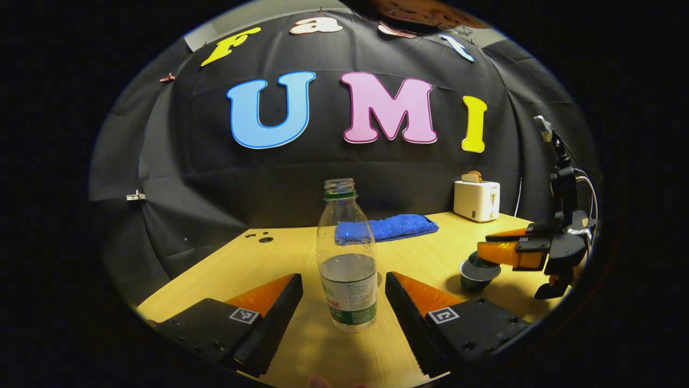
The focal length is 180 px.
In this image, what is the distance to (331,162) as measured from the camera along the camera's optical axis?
1.765 feet

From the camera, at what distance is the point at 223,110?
428mm

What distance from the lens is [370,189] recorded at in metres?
0.59

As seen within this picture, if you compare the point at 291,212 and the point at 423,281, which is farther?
the point at 291,212

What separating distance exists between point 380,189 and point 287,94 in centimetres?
48.8

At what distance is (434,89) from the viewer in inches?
18.64

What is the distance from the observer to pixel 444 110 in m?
0.50

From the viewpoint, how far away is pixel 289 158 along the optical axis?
1.701 feet

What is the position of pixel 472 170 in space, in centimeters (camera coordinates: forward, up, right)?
(59.6, 13.5, 56.8)

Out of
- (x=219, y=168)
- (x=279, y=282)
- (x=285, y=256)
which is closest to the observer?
(x=279, y=282)

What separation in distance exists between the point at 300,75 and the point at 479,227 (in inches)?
33.15

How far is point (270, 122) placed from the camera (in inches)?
18.31

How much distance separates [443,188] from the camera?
2.047 feet

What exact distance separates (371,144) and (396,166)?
126mm

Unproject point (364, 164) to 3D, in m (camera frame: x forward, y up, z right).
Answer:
(0.553, 0.121, 0.068)

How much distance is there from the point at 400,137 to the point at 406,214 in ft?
1.08

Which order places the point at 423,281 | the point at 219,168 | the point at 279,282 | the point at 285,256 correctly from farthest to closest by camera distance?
the point at 219,168 → the point at 285,256 → the point at 423,281 → the point at 279,282

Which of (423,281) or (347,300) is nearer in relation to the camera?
(347,300)

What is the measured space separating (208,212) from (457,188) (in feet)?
3.46

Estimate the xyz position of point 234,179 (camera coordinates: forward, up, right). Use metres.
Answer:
(0.526, 0.071, -0.393)

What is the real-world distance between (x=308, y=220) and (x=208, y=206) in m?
0.44

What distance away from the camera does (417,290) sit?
0.10 metres

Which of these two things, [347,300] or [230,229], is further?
[230,229]
